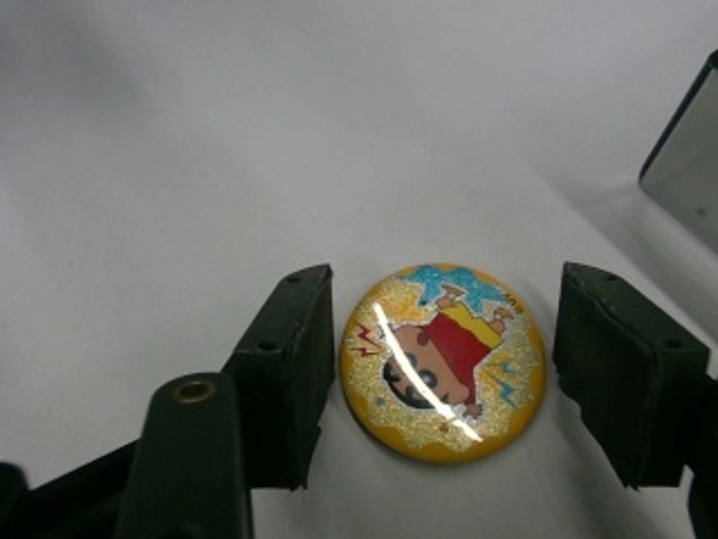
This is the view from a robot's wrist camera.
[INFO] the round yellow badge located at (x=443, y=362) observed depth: 0.100 m
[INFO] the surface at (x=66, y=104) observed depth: 0.159 m
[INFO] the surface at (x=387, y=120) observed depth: 0.142 m
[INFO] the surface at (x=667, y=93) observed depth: 0.136 m
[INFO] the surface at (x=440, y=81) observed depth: 0.147 m
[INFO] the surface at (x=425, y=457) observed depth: 0.093 m
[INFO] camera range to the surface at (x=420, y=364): 0.100 m
